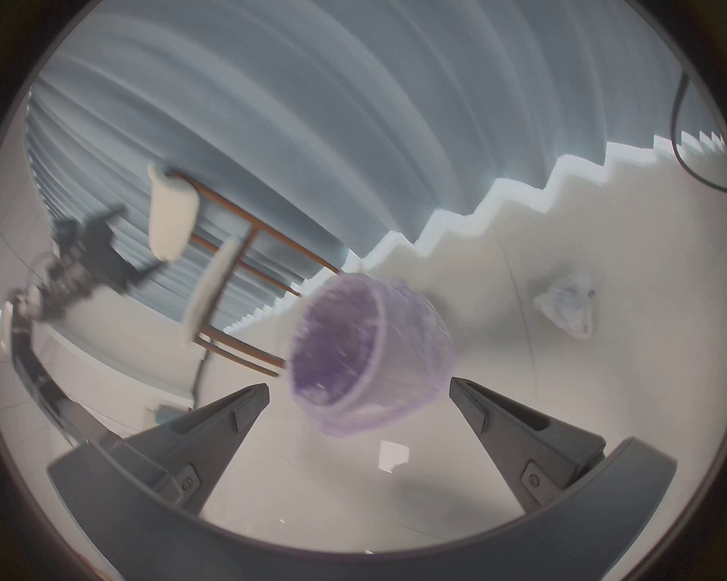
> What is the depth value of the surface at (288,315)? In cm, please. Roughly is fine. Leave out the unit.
104
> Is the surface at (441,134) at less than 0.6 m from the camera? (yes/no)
Yes.
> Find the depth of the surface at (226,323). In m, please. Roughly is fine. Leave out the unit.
1.64
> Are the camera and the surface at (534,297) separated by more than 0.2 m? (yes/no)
Yes.
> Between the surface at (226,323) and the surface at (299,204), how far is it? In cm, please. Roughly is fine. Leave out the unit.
168
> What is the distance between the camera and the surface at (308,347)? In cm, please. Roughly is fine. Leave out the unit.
37
